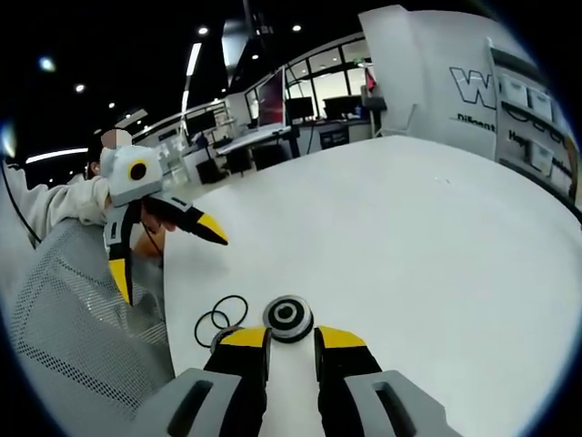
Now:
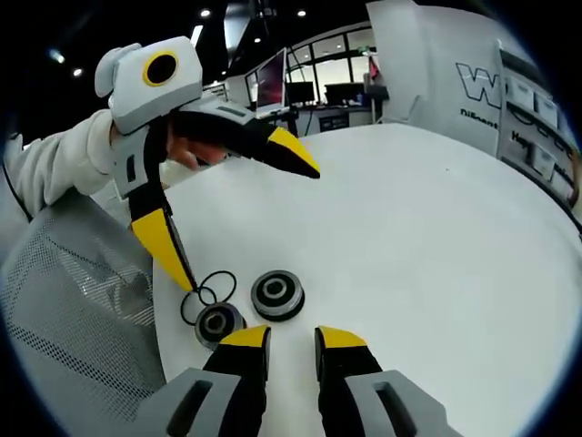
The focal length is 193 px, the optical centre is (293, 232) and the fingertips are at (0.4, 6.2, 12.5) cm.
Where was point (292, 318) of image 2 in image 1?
[302, 339]
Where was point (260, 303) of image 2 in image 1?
[272, 327]
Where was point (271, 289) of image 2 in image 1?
[282, 313]
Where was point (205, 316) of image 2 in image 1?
[221, 339]
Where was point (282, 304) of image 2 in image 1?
[292, 327]
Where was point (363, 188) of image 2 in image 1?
[363, 207]
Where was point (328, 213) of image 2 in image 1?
[330, 234]
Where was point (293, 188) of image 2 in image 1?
[295, 207]
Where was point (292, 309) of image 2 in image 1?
[302, 332]
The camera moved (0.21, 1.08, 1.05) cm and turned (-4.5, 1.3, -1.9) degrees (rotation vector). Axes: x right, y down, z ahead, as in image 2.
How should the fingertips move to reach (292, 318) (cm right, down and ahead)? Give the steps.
In image 1: (302, 339)
Lens distortion: too large to triangulate
Depth ~ 14.4 cm
Right of the camera ~ -0.1 cm
Down from the camera ~ 6.8 cm
From the fingertips = (right, down, depth) - fingertips = (-0.1, 6.8, 14.4) - (0.4, 6.2, 12.5) = (-0.5, 0.6, 1.9) cm
Between the fingers? no
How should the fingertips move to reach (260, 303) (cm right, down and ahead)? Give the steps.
In image 1: (272, 327)
Lens distortion: small
Without the rotation = (272, 327) rotated by (4.5, -1.3, 1.9) degrees = (266, 308)
Disparity in x = 266 - 260 = 6 px, too small to triangulate
Depth ~ 14.2 cm
Right of the camera ~ -2.5 cm
Down from the camera ~ 5.5 cm
From the fingertips = (right, down, depth) - fingertips = (-2.5, 5.5, 14.2) - (0.4, 6.2, 12.5) = (-2.9, -0.7, 1.7) cm
Between the fingers? no
